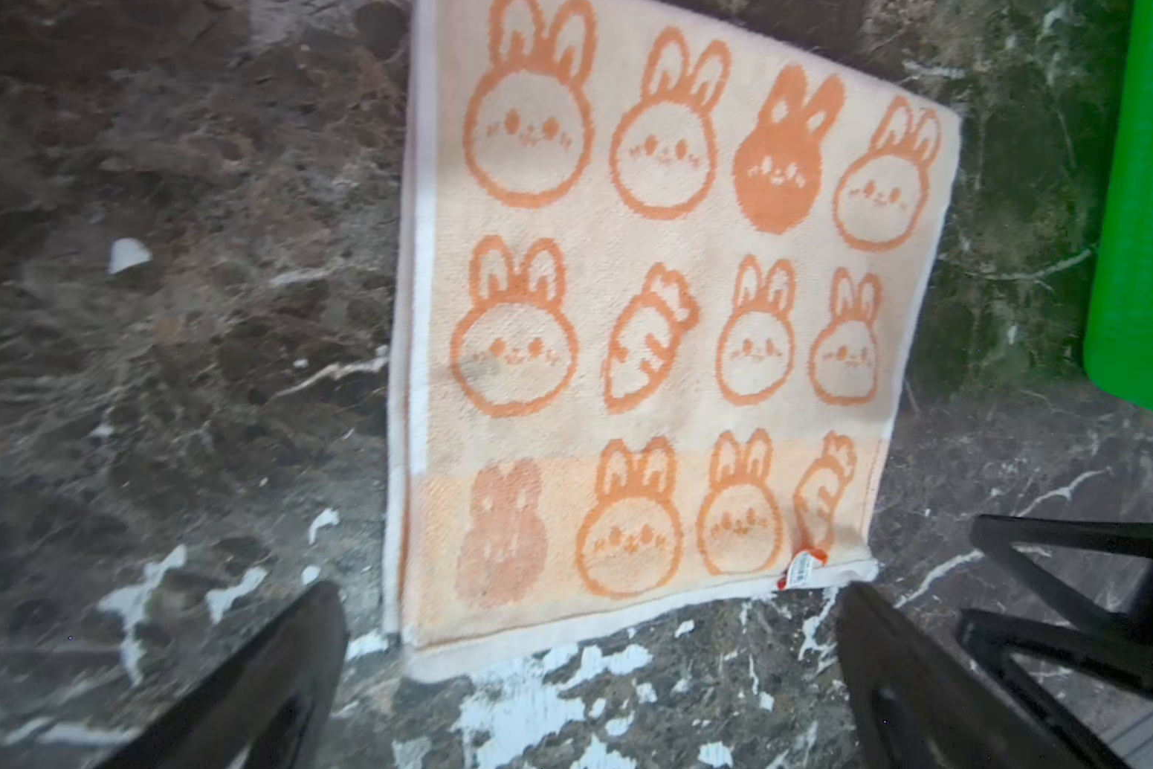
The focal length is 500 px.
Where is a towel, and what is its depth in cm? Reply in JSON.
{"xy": [676, 197], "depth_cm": 21.4}
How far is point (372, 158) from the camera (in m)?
0.173
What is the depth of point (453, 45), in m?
0.174
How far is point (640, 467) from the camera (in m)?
0.225
